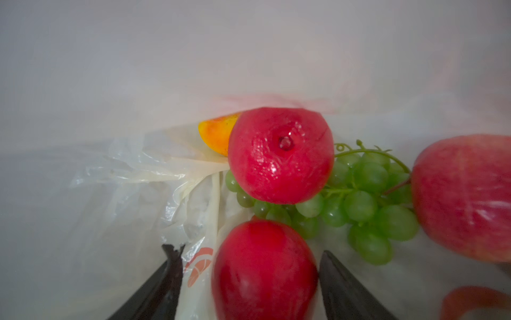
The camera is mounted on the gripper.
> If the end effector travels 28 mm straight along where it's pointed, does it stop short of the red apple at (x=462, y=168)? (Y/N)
N
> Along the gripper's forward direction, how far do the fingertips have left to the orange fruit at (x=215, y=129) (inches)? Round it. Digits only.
3
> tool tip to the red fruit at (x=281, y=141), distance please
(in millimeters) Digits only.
61
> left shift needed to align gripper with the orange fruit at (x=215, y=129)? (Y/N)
Y
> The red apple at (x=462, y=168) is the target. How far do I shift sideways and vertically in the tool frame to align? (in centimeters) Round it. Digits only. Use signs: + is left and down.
-10, -4
